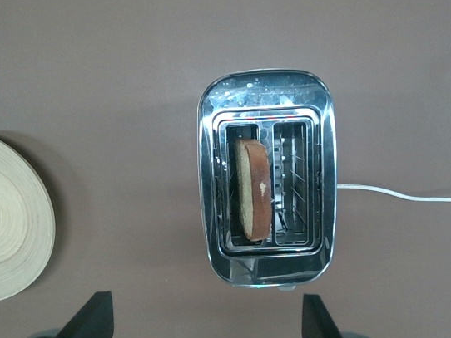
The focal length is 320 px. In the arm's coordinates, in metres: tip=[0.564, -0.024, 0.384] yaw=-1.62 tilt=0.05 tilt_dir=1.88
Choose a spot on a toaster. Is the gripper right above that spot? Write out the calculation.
Toaster: at (281, 108)
Spot straight below the gripper: (229, 211)
Offset right in the picture ≈ 0.057 m
Offset up in the picture ≈ 0.115 m
Picture right, in the arm's axes = (cos(yaw), sin(yaw)) = (cos(-1.62), sin(-1.62)) = (-0.049, -0.999)
Picture up, in the arm's axes = (-sin(yaw), cos(yaw)) = (0.999, -0.049)
Move = offset right · picture right + offset up · picture up = 0.057 · (-0.049, -0.999) + 0.115 · (0.999, -0.049) = (0.112, -0.063) m
New position = tip + move = (0.564, -0.024) + (0.112, -0.063) = (0.676, -0.087) m
Distance to move = √(0.112² + (-0.063)²) = 0.129 m
Lined up (within 0.02 m)? 0.129 ≥ 0.02, so no
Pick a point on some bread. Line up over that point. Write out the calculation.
Bread: at (251, 155)
Spot straight below the gripper: (229, 211)
Offset right in the picture ≈ 0.025 m
Offset up in the picture ≈ 0.066 m
Picture right, in the arm's axes = (cos(yaw), sin(yaw)) = (cos(-1.62), sin(-1.62)) = (-0.049, -0.999)
Picture up, in the arm's axes = (-sin(yaw), cos(yaw)) = (0.999, -0.049)
Move = offset right · picture right + offset up · picture up = 0.025 · (-0.049, -0.999) + 0.066 · (0.999, -0.049) = (0.065, -0.028) m
New position = tip + move = (0.564, -0.024) + (0.065, -0.028) = (0.629, -0.052) m
Distance to move = √(0.065² + (-0.028)²) = 0.071 m
Lined up before the move (within 0.02 m)? 0.071 ≥ 0.02, so no
